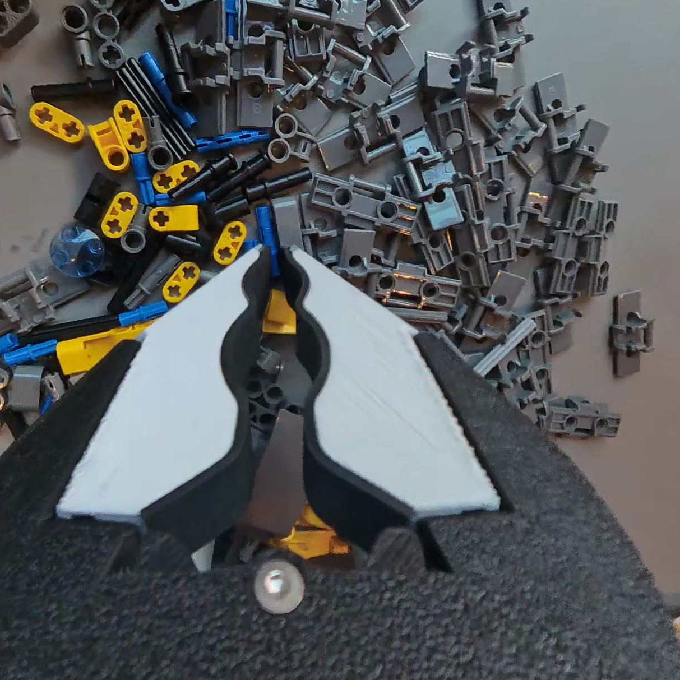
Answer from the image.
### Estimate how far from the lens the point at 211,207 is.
13.8 centimeters.

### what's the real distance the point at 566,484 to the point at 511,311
11.3 centimeters.

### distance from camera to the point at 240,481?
7.3 centimeters.

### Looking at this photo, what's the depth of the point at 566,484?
7.5 centimeters.

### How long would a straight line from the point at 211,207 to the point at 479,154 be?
9.2 centimeters.

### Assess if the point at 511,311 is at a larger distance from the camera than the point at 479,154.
Yep.

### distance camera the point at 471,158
15.7 centimeters.

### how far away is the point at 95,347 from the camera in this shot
14.0 centimeters.

